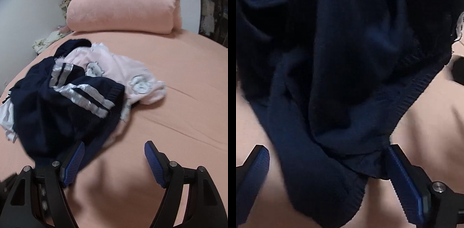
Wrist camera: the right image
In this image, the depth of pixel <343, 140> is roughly 0.132 metres.
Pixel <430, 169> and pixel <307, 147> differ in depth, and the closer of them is pixel <307, 147>.
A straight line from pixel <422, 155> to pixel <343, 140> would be 0.107 metres long.
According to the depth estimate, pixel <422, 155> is 0.196 metres from the camera.
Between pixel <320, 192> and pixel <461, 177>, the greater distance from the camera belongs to pixel <461, 177>.
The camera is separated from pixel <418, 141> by 0.200 metres.
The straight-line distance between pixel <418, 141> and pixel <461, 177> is 0.084 metres.
